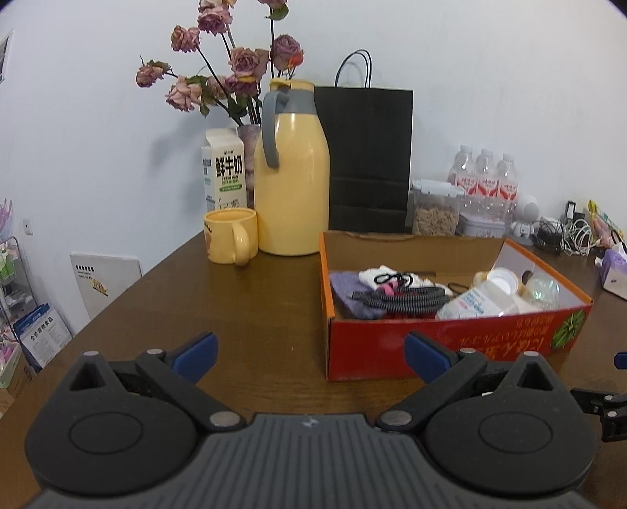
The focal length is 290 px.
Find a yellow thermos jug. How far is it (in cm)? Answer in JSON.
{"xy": [292, 149], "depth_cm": 45.8}
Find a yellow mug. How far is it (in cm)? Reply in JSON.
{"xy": [231, 241], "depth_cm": 46.9}
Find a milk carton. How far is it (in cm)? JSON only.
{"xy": [223, 152], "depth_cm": 54.6}
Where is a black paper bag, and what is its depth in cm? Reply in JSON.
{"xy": [366, 124], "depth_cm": 55.7}
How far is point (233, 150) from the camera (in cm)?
55.8
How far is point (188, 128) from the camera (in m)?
0.702
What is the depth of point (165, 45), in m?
0.600
